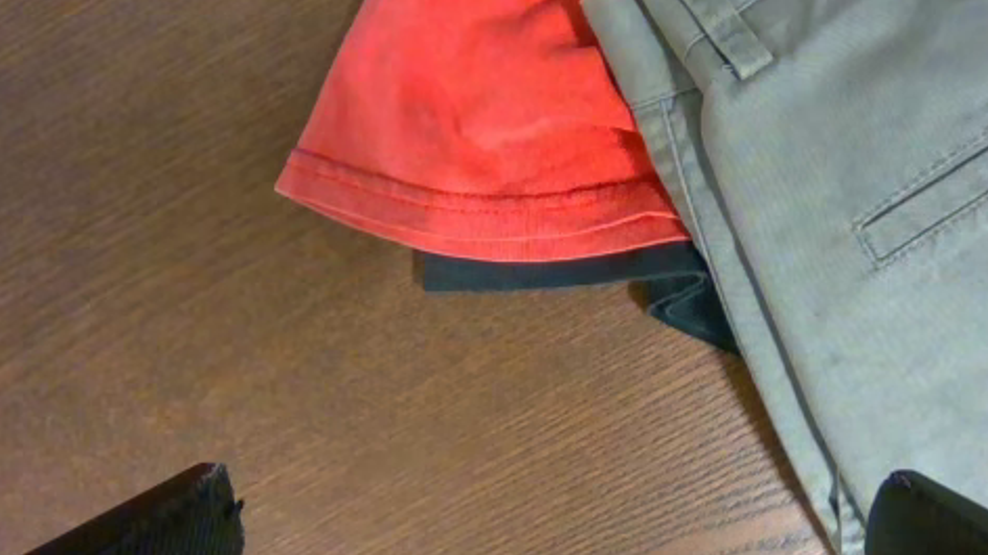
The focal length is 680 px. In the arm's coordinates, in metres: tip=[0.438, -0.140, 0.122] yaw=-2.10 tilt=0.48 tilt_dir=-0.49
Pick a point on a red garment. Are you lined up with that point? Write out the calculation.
Red garment: at (472, 153)
Spot straight below the gripper: (562, 379)
Error right in the picture: about -0.030 m
Error up in the picture: about 0.073 m
Picture right, in the arm's axes = (cos(yaw), sin(yaw)) = (cos(-2.10), sin(-2.10)) = (-0.505, -0.863)
Picture up, in the arm's axes = (-sin(yaw), cos(yaw)) = (0.863, -0.505)
Move = error right * picture right + error up * picture up = -0.030 * (-0.505, -0.863) + 0.073 * (0.863, -0.505) = (0.078, -0.011) m
Target = tip + move = (0.438, -0.140) + (0.078, -0.011) = (0.516, -0.151) m
Length of the move = sqrt(0.078^2 + (-0.011)^2) = 0.079 m
Lined up (within 0.02 m)? 0.079 >= 0.02, so no
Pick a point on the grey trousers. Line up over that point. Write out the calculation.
Grey trousers: at (919, 57)
Spot straight below the gripper: (562, 379)
Error right in the picture: about 0.098 m
Error up in the picture: about 0.094 m
Picture right, in the arm's axes = (cos(yaw), sin(yaw)) = (cos(-2.10), sin(-2.10)) = (-0.505, -0.863)
Picture up, in the arm's axes = (-sin(yaw), cos(yaw)) = (0.863, -0.505)
Move = error right * picture right + error up * picture up = 0.098 * (-0.505, -0.863) + 0.094 * (0.863, -0.505) = (0.032, -0.132) m
Target = tip + move = (0.438, -0.140) + (0.032, -0.132) = (0.470, -0.272) m
Length of the move = sqrt(0.032^2 + (-0.132)^2) = 0.136 m
Lined up before the move (within 0.02 m)? 0.136 >= 0.02, so no
